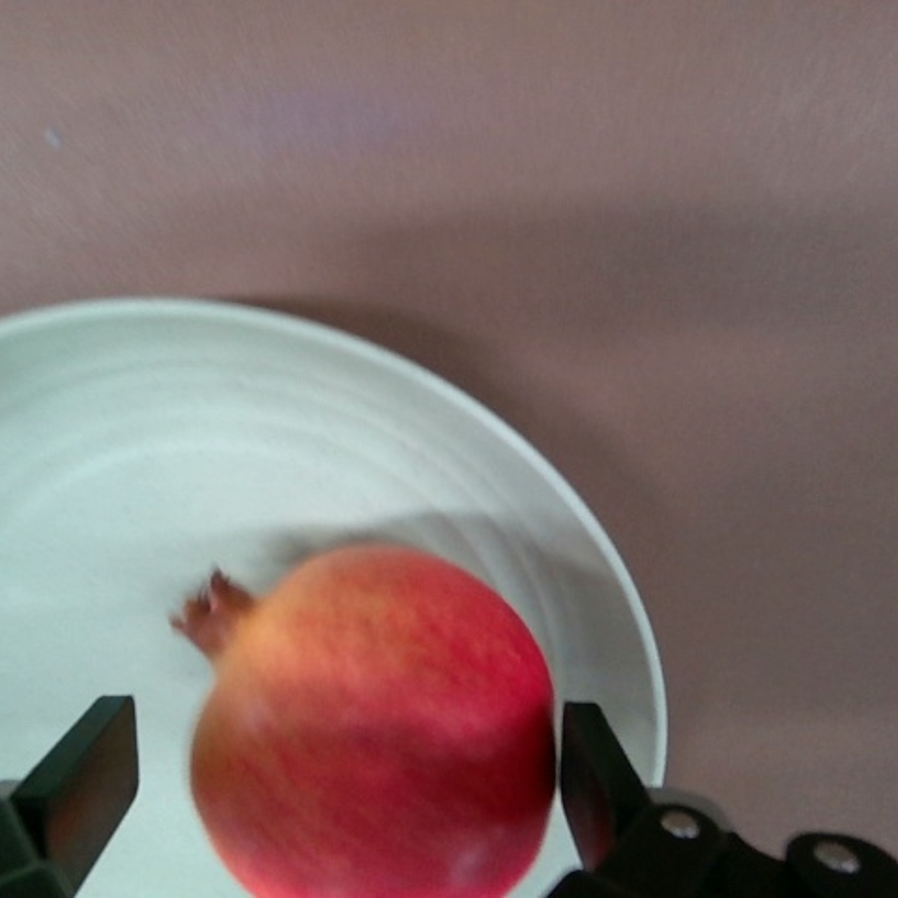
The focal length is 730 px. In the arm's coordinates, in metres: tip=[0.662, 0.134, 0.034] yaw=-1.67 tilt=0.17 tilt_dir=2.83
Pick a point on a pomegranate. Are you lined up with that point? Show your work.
Pomegranate: at (378, 721)
Spot straight below the gripper: (355, 715)
Gap right in the image: about 0.008 m
Gap up in the image: about 0.022 m
Image right, in the arm's axes = (cos(yaw), sin(yaw)) = (cos(-1.67), sin(-1.67)) = (-0.099, -0.995)
Image up, in the arm's axes = (-sin(yaw), cos(yaw)) = (0.995, -0.099)
Move = gap right * image right + gap up * image up = 0.008 * (-0.099, -0.995) + 0.022 * (0.995, -0.099) = (0.021, -0.010) m
Target = tip + move = (0.662, 0.134) + (0.021, -0.010) = (0.683, 0.124) m
Distance to move = sqrt(0.021^2 + (-0.010)^2) = 0.023 m
Lined up (within 0.02 m)? 0.023 >= 0.02, so no
